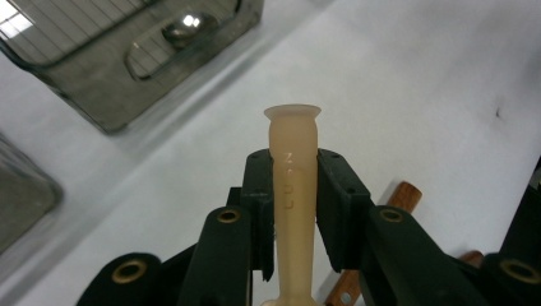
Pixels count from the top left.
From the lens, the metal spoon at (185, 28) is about 0.16 metres away.
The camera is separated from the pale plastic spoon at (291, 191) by 0.08 metres.
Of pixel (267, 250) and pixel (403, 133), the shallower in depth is pixel (267, 250).
